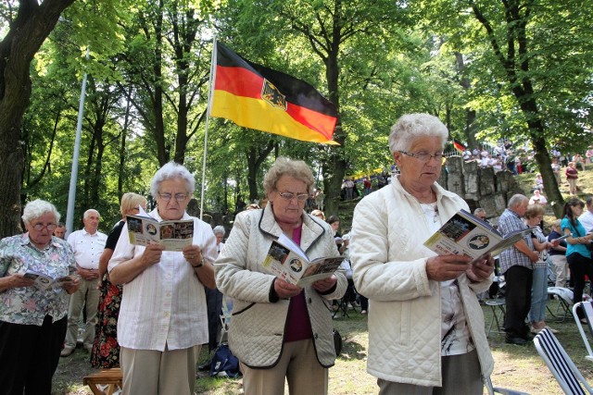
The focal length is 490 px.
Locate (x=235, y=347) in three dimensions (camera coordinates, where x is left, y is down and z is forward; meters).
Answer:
(0.35, 0.88, 2.86)

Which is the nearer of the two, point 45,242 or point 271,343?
point 271,343

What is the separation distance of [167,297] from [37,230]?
173cm

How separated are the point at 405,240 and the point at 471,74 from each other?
14.6 meters

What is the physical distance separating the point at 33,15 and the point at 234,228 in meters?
5.53

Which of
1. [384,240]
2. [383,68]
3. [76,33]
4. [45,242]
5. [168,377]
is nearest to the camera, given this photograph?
[384,240]

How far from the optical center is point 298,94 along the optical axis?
7.46m

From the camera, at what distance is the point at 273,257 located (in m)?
2.59

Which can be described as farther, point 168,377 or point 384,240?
point 168,377

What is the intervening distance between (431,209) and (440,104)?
29794mm

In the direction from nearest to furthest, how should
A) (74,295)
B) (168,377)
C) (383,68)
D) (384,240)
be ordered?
(384,240) < (168,377) < (74,295) < (383,68)

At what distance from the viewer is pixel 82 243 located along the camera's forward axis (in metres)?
7.32

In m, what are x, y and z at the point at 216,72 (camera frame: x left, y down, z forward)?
(1.09, -1.70, 6.64)

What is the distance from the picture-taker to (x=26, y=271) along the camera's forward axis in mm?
3914

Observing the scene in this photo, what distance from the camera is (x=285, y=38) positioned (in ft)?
64.9

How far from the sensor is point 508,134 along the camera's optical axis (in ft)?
49.2

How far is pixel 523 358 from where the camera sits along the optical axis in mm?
6379

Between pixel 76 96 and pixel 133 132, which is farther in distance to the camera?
pixel 133 132

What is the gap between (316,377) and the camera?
9.56 ft

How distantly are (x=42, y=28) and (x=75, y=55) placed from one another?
3.33 m

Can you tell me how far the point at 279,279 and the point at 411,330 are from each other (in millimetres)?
751

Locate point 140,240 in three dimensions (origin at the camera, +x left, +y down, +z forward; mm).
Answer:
(951, 265, 2977)

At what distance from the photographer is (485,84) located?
15.3 metres
